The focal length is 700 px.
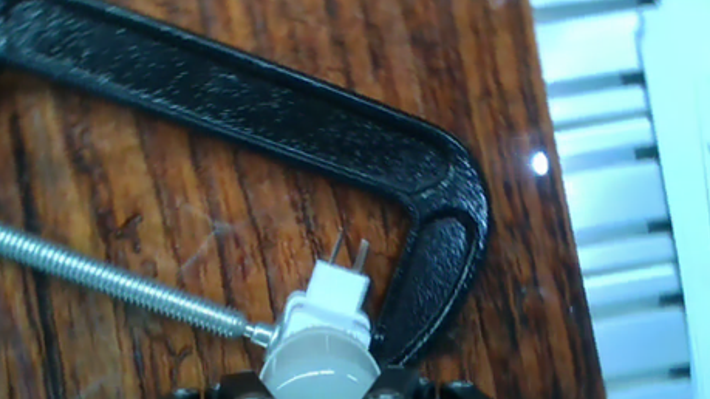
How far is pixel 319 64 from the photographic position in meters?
0.35

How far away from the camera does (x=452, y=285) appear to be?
1.138 ft

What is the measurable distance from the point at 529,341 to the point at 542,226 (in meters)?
0.06

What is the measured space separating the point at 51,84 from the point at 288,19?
0.400 feet

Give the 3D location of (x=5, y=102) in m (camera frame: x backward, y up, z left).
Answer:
(-0.342, 0.048, 0.173)

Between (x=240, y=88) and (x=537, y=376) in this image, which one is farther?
(x=537, y=376)

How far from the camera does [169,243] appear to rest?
1.152 ft

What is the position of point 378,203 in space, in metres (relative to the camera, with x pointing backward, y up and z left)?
(-0.358, -0.002, -0.012)

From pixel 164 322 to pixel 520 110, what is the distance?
211 mm

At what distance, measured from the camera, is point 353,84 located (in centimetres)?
35.5

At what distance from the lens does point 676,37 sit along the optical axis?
1.197 feet

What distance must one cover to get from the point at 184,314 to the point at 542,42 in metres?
0.23

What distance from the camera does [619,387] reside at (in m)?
0.37

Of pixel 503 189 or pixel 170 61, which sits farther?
pixel 503 189

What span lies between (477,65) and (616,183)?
0.10 meters

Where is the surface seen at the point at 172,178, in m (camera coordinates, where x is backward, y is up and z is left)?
(-0.350, 0.011, 0.092)

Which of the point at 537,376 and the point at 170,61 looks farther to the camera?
the point at 537,376

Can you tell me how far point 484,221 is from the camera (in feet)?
1.14

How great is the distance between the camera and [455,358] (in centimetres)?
36.4

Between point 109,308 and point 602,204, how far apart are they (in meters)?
0.26

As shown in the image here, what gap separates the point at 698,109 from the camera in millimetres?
367
